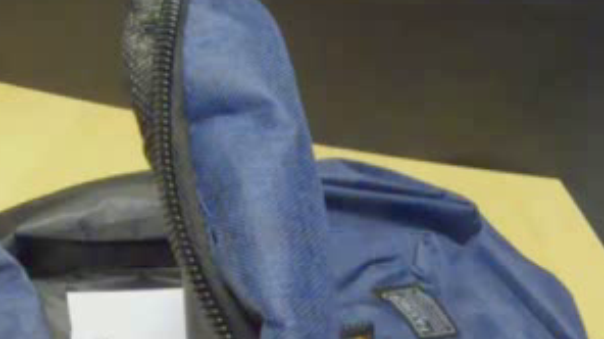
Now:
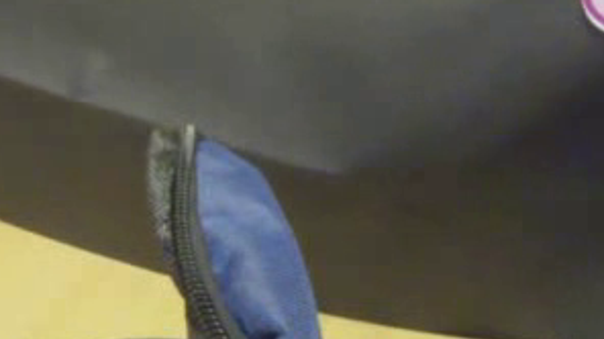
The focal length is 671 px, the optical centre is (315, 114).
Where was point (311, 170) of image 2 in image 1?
out of view
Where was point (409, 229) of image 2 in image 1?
[411, 44]
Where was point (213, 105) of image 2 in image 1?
out of view
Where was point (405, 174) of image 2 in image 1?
out of view
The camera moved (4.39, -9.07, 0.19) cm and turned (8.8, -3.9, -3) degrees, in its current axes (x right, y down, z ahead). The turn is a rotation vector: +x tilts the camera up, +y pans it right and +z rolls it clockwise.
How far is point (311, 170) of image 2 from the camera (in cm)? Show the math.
Match in image 1: out of view, so can't triangulate
Depth ≈ 58.0 cm
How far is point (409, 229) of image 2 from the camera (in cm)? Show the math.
Match in image 1: (411, 44)
Lens distortion: too large to triangulate
Depth ≈ 58.7 cm
